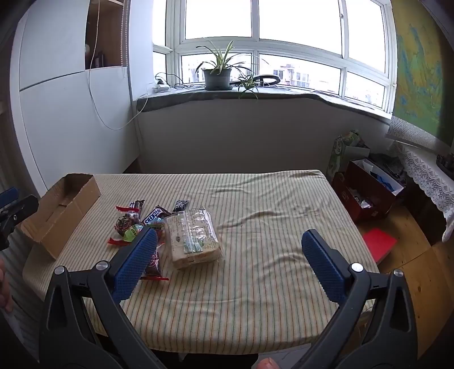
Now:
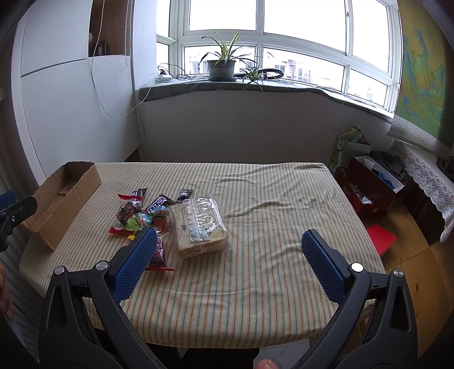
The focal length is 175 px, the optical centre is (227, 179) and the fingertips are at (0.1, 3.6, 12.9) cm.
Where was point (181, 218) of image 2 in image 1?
[175, 229]
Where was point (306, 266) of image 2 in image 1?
[298, 275]
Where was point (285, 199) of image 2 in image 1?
[280, 208]
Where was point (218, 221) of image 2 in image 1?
[211, 232]
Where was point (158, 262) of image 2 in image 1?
[153, 271]
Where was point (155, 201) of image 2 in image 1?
[151, 213]
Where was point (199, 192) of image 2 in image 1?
[195, 203]
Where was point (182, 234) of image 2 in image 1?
[176, 245]
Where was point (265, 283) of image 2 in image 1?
[257, 293]
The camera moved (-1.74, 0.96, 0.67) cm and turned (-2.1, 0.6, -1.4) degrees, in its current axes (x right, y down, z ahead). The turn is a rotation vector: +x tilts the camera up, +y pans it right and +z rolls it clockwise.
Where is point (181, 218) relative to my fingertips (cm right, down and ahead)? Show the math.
Same point in image 1: (175, 229)
Lens distortion: small
Corrected for the turn = (175, 229) rotated by (2.1, -0.6, 1.4) degrees = (172, 221)
Parallax in x = 172 − 181 = -9 px, too small to triangulate
Depth by eye ≈ 27.5 cm
Right of the camera ≈ -7.6 cm
Down from the camera ≈ 6.3 cm
Offset = (right, down, depth) − fingertips = (-7.6, 6.3, 27.5) − (0.1, 3.6, 12.9) = (-7.7, 2.7, 14.6) cm
Between the fingers? no
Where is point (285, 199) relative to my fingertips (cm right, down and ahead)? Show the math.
Same point in image 1: (280, 208)
Lens distortion: small
Corrected for the turn = (280, 208) rotated by (2.1, -0.6, 1.4) degrees = (277, 203)
Parallax in x = 277 − 285 = -8 px, too small to triangulate
Depth by eye ≈ 36.6 cm
Right of the camera ≈ 12.6 cm
Down from the camera ≈ 4.4 cm
Offset = (right, down, depth) − fingertips = (12.6, 4.4, 36.6) − (0.1, 3.6, 12.9) = (12.5, 0.8, 23.7) cm
Between the fingers? no
